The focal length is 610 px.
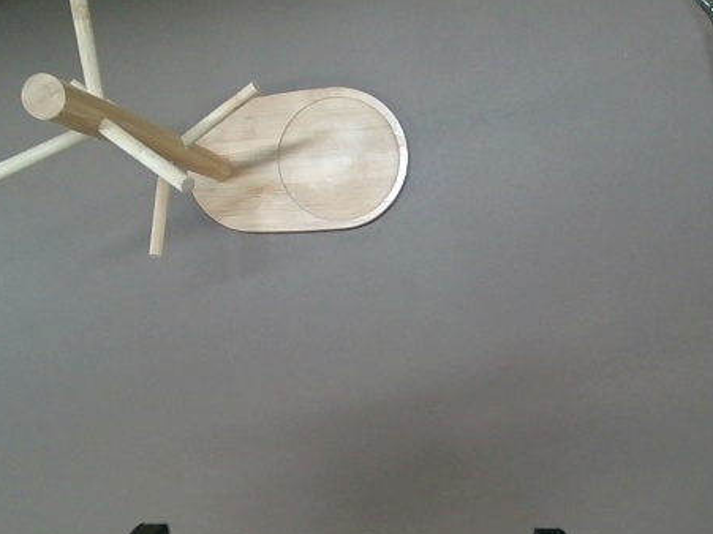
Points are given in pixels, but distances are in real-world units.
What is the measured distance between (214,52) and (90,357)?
33.5 cm

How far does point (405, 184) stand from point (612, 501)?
0.381 m

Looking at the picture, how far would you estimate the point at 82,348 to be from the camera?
2.127ft

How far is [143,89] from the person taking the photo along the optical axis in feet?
2.081

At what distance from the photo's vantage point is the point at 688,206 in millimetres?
574

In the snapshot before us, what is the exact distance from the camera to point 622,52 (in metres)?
0.579

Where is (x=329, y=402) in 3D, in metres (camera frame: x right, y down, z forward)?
(-0.027, 0.138, 0.620)

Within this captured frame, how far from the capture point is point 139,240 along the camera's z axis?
0.639 metres

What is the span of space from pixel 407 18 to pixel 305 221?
0.219 meters

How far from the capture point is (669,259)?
57.8 centimetres

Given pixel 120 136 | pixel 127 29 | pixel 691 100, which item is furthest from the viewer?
pixel 127 29

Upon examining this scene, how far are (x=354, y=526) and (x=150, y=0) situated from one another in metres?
0.568

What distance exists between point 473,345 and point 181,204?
0.326 m

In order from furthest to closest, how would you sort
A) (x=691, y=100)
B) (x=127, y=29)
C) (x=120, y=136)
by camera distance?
(x=127, y=29)
(x=691, y=100)
(x=120, y=136)

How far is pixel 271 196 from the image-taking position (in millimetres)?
618

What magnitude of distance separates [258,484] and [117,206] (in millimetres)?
320

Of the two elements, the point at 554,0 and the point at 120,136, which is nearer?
the point at 120,136

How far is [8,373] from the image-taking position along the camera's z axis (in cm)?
65.8

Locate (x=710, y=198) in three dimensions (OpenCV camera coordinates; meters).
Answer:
(0.340, -0.066, 0.572)

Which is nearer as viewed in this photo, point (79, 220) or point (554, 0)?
point (554, 0)

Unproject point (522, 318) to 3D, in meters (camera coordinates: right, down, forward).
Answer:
(0.164, 0.051, 0.596)

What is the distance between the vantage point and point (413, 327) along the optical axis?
23.95 inches
